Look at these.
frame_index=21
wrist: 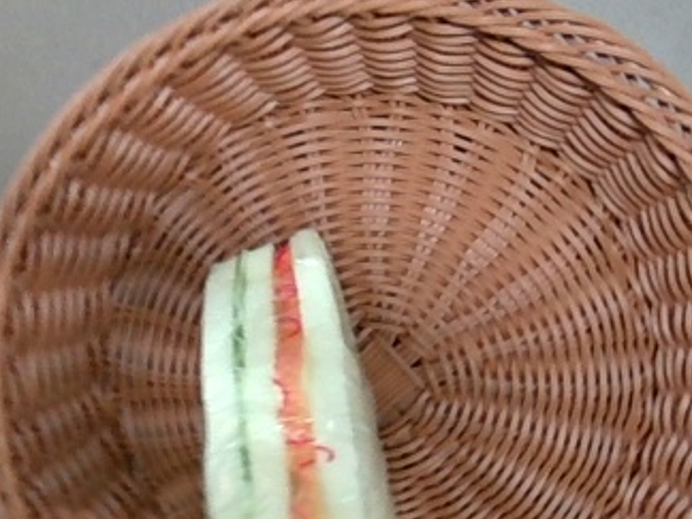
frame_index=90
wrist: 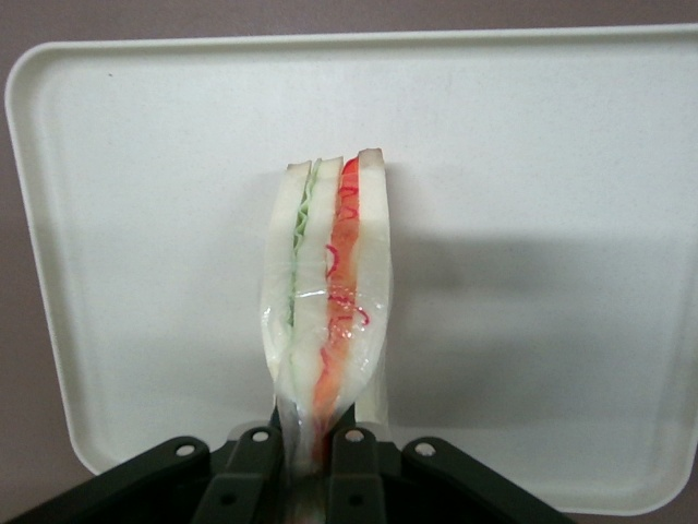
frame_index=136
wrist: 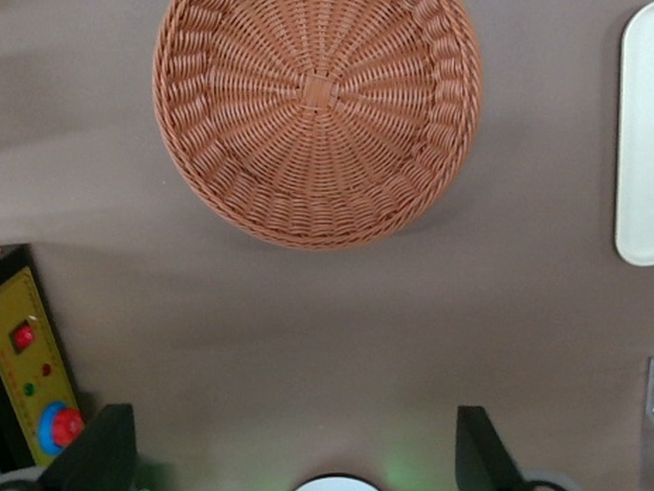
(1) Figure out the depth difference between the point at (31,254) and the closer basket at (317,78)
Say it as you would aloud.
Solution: One hundred six millimetres.
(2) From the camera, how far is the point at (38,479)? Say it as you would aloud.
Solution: One hundred fifteen millimetres.
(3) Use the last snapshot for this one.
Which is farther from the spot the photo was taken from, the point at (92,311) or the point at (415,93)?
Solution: The point at (92,311).
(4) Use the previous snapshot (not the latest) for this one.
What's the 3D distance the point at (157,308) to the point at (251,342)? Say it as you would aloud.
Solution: Sixty-one millimetres.
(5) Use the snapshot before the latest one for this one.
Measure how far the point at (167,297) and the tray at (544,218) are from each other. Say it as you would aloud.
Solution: Two hundred twenty millimetres.
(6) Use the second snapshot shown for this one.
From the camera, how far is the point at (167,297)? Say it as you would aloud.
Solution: Two hundred fifty-four millimetres.
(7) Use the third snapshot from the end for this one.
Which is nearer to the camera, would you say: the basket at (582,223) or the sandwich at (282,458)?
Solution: The sandwich.
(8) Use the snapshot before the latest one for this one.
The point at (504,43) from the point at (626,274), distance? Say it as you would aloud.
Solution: One hundred thirty-seven millimetres.
